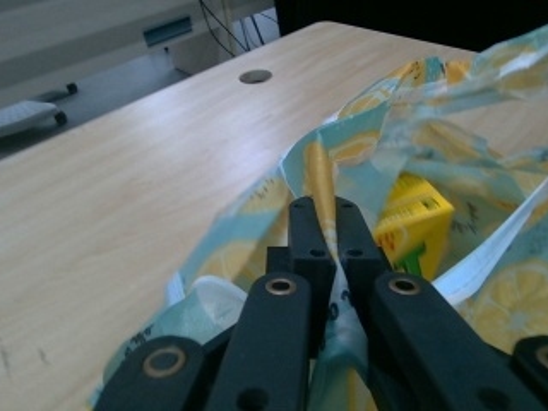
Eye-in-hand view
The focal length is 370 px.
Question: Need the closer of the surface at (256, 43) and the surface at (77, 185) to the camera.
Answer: Between the surface at (256, 43) and the surface at (77, 185), the lens is nearest to the surface at (77, 185).

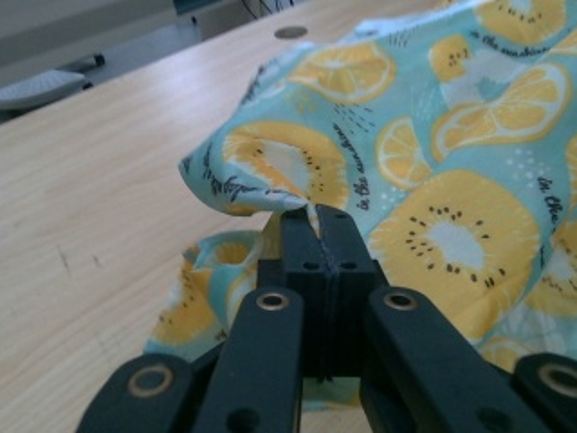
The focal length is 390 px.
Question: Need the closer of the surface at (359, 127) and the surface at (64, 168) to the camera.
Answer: Between the surface at (359, 127) and the surface at (64, 168), the lens is nearest to the surface at (359, 127).

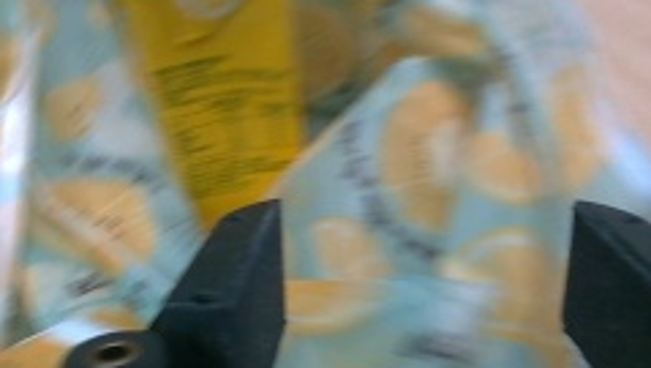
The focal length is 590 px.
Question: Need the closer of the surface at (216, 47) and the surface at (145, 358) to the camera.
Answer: Between the surface at (216, 47) and the surface at (145, 358), the lens is nearest to the surface at (145, 358).

